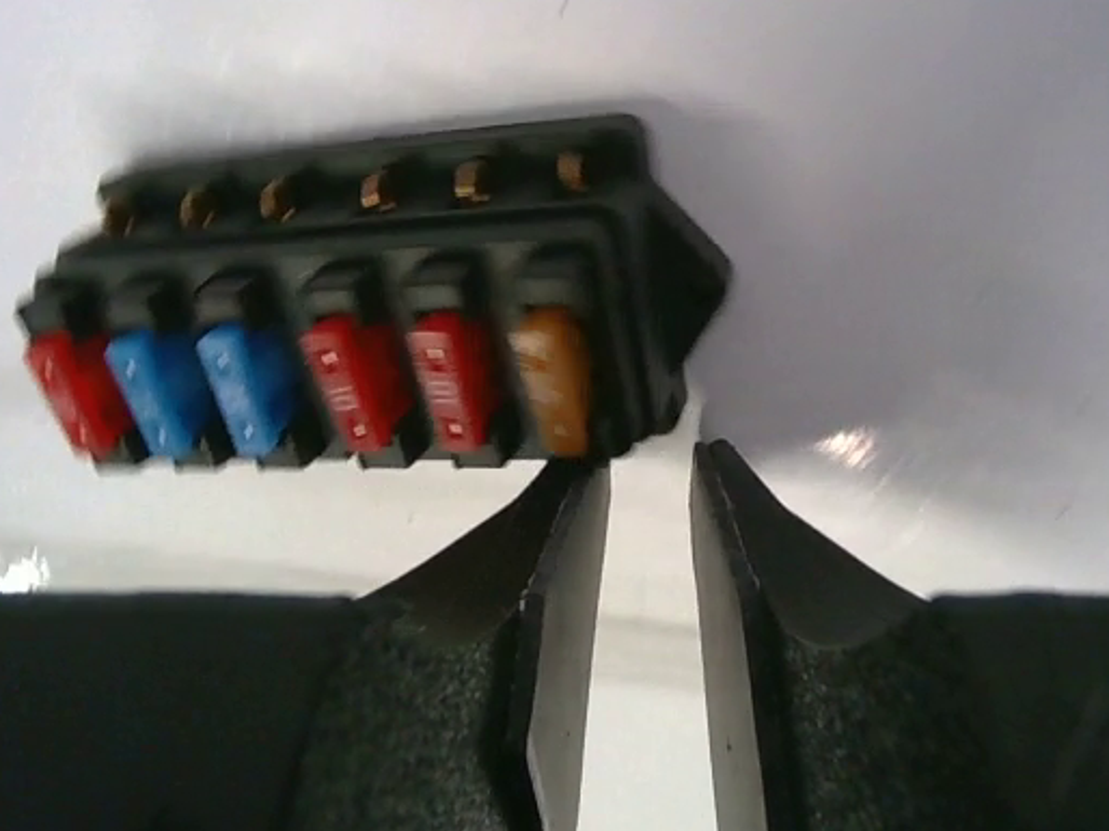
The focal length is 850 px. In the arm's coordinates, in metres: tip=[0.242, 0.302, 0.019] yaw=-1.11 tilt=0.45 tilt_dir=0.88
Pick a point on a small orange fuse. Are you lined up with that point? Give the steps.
Small orange fuse: at (551, 342)
Going straight down, the gripper lands at: (643, 429)
Gap right in the picture ≈ -0.005 m
Gap up in the picture ≈ 0.033 m
Picture right, in the arm's axes = (cos(yaw), sin(yaw)) = (cos(-1.11), sin(-1.11)) = (0.445, -0.896)
Picture up, in the arm's axes = (-sin(yaw), cos(yaw)) = (0.896, 0.445)
Move = gap right * picture right + gap up * picture up = -0.005 * (0.445, -0.896) + 0.033 * (0.896, 0.445) = (0.027, 0.019) m
Target = tip + move = (0.242, 0.302) + (0.027, 0.019) = (0.269, 0.321) m
Distance to move = sqrt(0.027^2 + 0.019^2) = 0.033 m
Lined up (within 0.02 m)? 0.033 >= 0.02, so no
